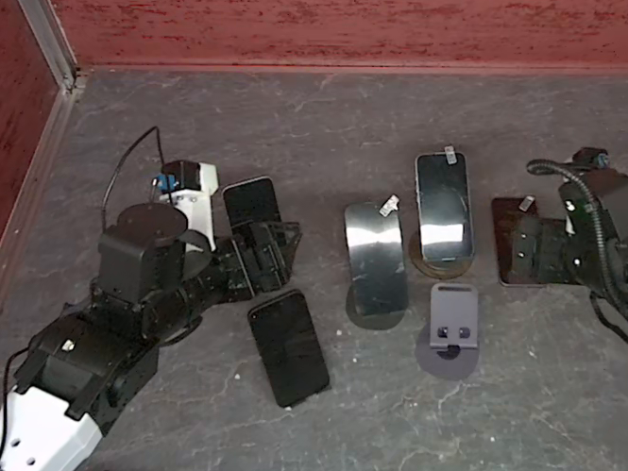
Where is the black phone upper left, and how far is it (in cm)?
(245, 203), 91.2 cm
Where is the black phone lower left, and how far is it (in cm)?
(287, 325), 81.7 cm
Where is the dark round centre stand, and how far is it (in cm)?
(379, 322), 92.4 cm
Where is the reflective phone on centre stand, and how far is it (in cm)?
(378, 297), 88.5 cm
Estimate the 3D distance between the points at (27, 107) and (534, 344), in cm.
89.0
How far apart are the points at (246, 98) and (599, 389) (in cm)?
71.6
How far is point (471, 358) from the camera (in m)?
0.91
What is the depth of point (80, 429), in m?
0.49
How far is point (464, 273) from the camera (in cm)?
98.2
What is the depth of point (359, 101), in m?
1.20
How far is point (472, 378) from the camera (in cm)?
88.4
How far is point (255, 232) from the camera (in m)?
0.67
